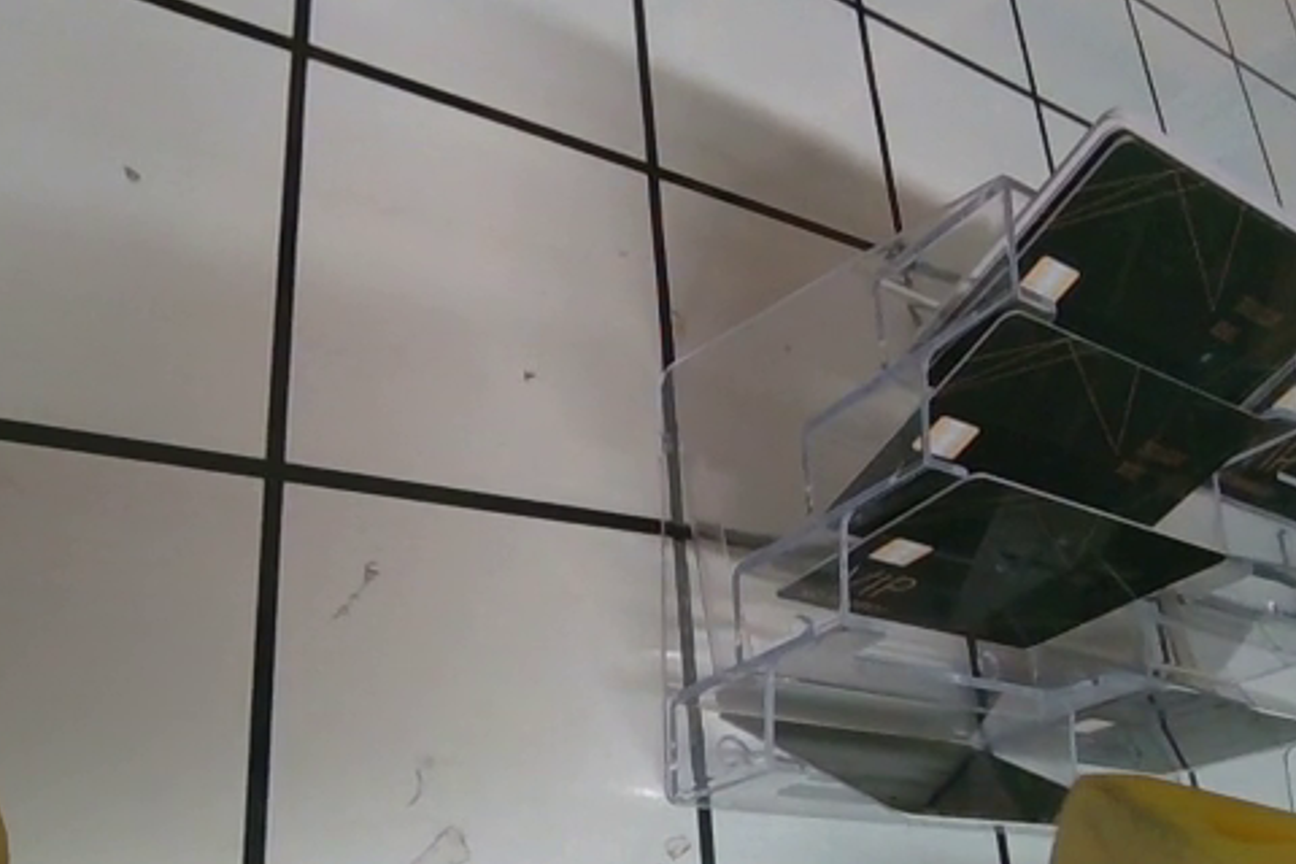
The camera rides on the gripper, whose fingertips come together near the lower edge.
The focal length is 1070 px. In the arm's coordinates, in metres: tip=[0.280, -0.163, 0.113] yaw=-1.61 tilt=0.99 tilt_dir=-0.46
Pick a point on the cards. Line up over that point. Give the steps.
Cards: pixel (1167, 255)
Where the gripper would land: (185, 852)
Error right in the picture ≈ 0.138 m
Error up in the picture ≈ 0.104 m
Picture right, in the arm's axes = (cos(yaw), sin(yaw)) = (cos(-1.61), sin(-1.61)) = (-0.039, -0.999)
Picture up, in the arm's axes = (-sin(yaw), cos(yaw)) = (0.999, -0.039)
Move = error right * picture right + error up * picture up = 0.138 * (-0.039, -0.999) + 0.104 * (0.999, -0.039) = (0.099, -0.142) m
Goal = tip + move = (0.280, -0.163) + (0.099, -0.142) = (0.379, -0.305) m
Length of the move = sqrt(0.099^2 + (-0.142)^2) = 0.173 m
Lined up to begin with (within 0.02 m)? 0.173 >= 0.02, so no
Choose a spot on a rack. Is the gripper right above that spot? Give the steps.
Rack: pixel (735, 390)
Where the gripper would land: (185, 852)
Error right in the picture ≈ 0.127 m
Error up in the picture ≈ 0.115 m
Picture right, in the arm's axes = (cos(yaw), sin(yaw)) = (cos(-1.61), sin(-1.61)) = (-0.039, -0.999)
Picture up, in the arm's axes = (-sin(yaw), cos(yaw)) = (0.999, -0.039)
Move = error right * picture right + error up * picture up = 0.127 * (-0.039, -0.999) + 0.115 * (0.999, -0.039) = (0.110, -0.131) m
Goal = tip + move = (0.280, -0.163) + (0.110, -0.131) = (0.390, -0.294) m
Length of the move = sqrt(0.110^2 + (-0.131)^2) = 0.171 m
Lined up (within 0.02 m)? 0.171 >= 0.02, so no
